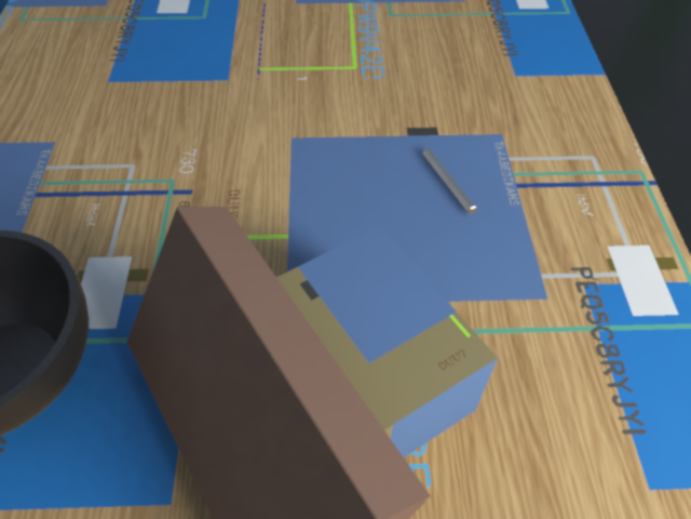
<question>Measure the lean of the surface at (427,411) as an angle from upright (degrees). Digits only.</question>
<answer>0</answer>
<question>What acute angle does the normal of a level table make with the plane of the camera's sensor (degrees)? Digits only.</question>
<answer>53</answer>
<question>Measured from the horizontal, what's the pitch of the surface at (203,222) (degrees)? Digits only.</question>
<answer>31</answer>
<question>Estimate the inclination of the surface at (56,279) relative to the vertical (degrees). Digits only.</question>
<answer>17</answer>
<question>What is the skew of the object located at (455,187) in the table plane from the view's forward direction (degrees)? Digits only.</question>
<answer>25</answer>
